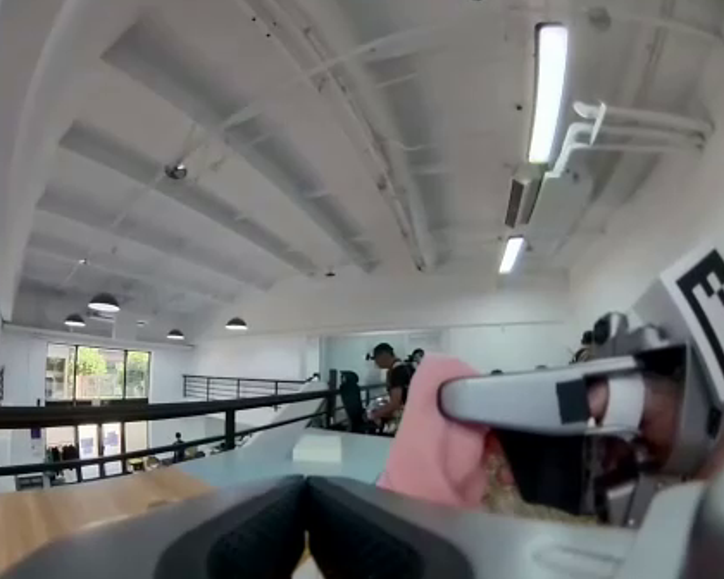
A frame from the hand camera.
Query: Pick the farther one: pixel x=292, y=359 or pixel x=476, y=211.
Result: Pixel x=292, y=359
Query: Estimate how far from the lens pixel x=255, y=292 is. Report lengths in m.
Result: Approximately 7.06 m
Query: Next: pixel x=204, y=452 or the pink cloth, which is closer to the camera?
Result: The pink cloth
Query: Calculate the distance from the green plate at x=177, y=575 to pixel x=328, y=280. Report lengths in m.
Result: Green plate not visible
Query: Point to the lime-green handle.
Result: No lime-green handle in this image
